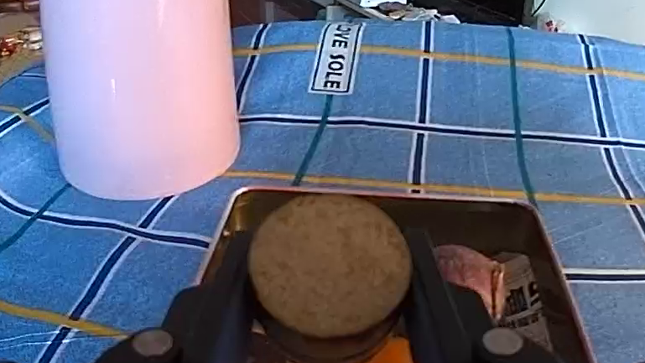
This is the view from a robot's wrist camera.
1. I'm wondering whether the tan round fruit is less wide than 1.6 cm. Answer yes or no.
no
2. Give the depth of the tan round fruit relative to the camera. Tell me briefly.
About 9.8 cm.
